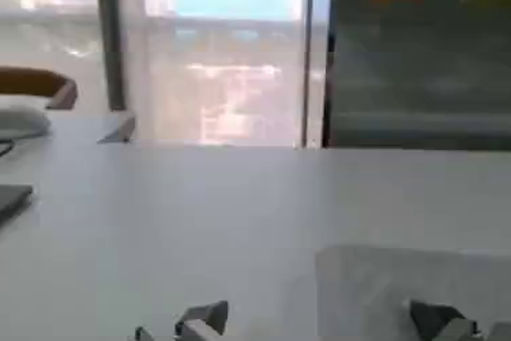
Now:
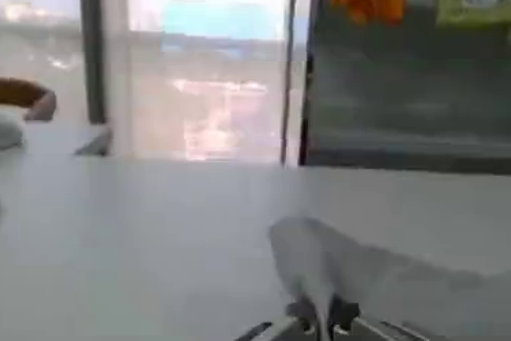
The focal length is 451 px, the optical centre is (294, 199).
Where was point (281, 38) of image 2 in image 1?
[299, 18]
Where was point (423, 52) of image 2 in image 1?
[446, 27]
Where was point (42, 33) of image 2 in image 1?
[59, 22]
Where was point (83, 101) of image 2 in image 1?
[103, 89]
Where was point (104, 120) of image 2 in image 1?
[123, 107]
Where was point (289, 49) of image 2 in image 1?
[308, 29]
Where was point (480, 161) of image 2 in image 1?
[506, 139]
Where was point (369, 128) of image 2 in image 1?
[393, 108]
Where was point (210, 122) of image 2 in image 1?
[228, 105]
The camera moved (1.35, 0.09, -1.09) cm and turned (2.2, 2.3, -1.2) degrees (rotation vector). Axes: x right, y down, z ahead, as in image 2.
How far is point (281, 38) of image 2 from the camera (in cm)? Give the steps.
Match in image 1: (299, 18)
Lens distortion: small
Corrected for the turn = (299, 18) rotated by (-2.2, -2.3, 1.2) degrees = (285, 38)
Shift in x = 285 - 281 = 4 px, too small to triangulate
Estimated depth: about 161.2 cm
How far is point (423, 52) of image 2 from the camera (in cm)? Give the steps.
Match in image 1: (446, 27)
Lens distortion: small
Corrected for the turn = (446, 27) rotated by (-2.2, -2.3, 1.2) degrees = (427, 52)
Shift in x = 427 - 423 = 4 px, too small to triangulate
Estimated depth: about 147.4 cm
